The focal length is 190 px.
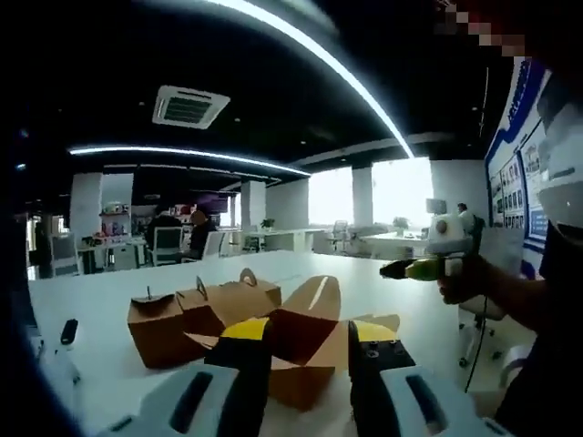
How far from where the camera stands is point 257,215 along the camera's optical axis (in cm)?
566.4

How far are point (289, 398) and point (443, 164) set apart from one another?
15.644ft

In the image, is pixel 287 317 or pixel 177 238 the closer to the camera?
pixel 287 317

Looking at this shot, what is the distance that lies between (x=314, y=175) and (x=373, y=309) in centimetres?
532.9

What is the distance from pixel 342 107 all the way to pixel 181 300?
3.01 m

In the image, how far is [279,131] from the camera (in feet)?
10.06

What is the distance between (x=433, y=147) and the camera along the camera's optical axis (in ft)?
10.51

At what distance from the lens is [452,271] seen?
199mm

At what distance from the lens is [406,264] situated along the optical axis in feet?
0.75

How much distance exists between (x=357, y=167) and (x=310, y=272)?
4.46 meters

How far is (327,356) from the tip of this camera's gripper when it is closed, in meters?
0.08

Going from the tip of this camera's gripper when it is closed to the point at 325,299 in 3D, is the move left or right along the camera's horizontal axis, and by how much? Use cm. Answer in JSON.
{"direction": "right", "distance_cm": 3.2}

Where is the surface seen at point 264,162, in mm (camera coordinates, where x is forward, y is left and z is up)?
(4338, 995, 1731)

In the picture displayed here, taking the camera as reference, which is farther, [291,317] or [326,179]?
[326,179]

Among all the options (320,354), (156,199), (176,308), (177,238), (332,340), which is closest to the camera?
(320,354)

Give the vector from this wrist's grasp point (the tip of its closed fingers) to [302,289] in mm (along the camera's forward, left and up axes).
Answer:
(171, 2, -37)

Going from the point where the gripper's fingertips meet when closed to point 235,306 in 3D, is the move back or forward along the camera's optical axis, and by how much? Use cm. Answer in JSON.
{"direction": "forward", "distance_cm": 10.2}

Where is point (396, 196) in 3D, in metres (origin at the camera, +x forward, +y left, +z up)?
(4.087, -2.124, 0.891)

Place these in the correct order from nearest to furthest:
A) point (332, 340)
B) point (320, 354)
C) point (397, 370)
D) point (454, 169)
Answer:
point (397, 370)
point (320, 354)
point (332, 340)
point (454, 169)

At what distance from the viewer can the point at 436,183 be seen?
3.47 meters

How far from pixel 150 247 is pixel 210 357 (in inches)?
110.11

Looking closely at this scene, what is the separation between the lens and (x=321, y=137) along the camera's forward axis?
3.44 meters

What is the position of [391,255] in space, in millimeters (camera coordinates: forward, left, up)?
(2666, -1275, -315)

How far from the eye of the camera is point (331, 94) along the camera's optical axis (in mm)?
2037

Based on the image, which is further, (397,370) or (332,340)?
(332,340)

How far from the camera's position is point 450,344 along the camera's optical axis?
22.1 cm

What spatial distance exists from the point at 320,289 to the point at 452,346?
0.869 feet
